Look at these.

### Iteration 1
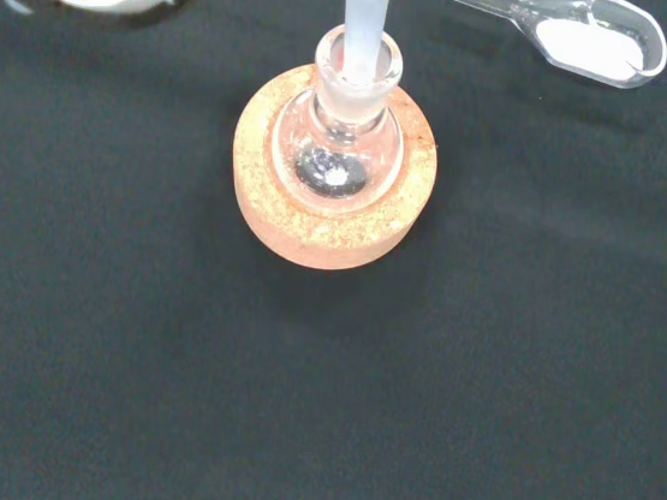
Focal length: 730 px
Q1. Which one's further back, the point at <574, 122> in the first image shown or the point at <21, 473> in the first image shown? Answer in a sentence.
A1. Between the point at <21, 473> in the first image shown and the point at <574, 122> in the first image shown, the one that lies farther from the camera is the point at <574, 122> in the first image shown.

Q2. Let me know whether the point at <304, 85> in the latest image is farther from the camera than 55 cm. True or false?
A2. false


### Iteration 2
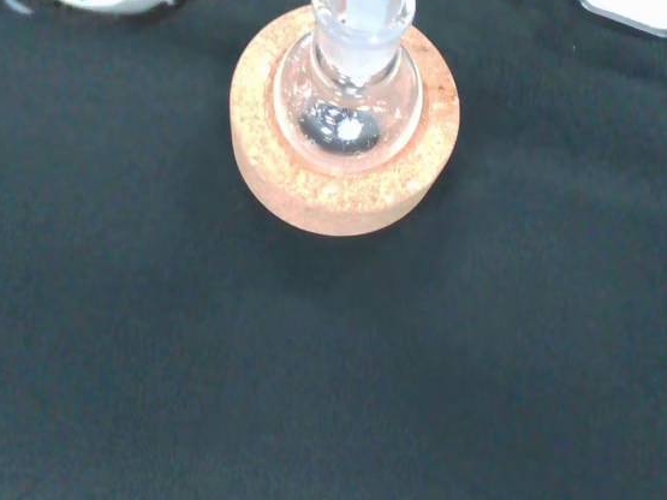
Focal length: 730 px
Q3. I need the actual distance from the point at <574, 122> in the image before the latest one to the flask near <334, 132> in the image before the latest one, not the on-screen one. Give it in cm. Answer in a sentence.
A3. The actual distance between the point at <574, 122> in the image before the latest one and the flask near <334, 132> in the image before the latest one is close to 13.7 cm.

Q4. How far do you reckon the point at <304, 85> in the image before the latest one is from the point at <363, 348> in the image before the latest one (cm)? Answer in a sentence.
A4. The 3D distance between the point at <304, 85> in the image before the latest one and the point at <363, 348> in the image before the latest one comes to 10.7 cm.

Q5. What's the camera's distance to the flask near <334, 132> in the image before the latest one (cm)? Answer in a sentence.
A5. The image puts the flask near <334, 132> in the image before the latest one at a depth of 25.4 cm.

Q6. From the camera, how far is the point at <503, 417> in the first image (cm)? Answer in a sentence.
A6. The point at <503, 417> in the first image appears at a camera distance of 28.9 cm.

